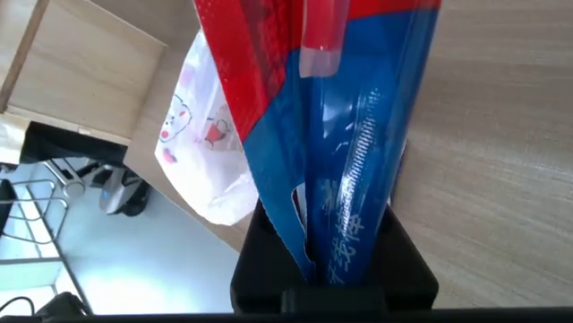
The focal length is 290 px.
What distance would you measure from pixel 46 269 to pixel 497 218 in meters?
3.023

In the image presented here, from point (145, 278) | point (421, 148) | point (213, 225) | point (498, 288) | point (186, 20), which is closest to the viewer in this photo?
point (498, 288)

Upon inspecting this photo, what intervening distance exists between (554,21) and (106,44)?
2.632 ft

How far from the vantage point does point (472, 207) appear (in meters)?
0.310

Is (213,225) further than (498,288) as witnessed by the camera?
Yes

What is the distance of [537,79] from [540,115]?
0.040 m

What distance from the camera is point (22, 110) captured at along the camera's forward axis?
24.58 inches

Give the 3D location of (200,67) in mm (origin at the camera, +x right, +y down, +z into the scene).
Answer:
(-126, -137, 426)

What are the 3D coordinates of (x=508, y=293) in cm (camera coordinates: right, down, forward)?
(21.1, 12.6, 27.7)

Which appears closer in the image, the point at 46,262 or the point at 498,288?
the point at 498,288

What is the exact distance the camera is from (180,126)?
45.1cm

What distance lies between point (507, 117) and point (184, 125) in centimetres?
41.8

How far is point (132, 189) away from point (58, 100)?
4.237 ft

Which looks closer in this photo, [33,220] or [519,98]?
[519,98]

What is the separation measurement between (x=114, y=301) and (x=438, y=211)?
2.170m

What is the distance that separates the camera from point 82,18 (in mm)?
629

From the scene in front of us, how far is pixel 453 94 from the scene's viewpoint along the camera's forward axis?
34.8 cm

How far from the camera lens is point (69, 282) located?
223.6 cm

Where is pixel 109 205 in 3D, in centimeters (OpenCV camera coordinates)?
(-110.5, 27.1, 181.9)

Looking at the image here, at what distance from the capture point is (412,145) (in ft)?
1.187

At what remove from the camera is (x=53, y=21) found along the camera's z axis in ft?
1.970

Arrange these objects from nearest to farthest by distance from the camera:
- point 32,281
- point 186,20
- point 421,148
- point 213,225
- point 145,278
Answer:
point 421,148 → point 213,225 → point 186,20 → point 145,278 → point 32,281

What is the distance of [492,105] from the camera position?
32.2 cm
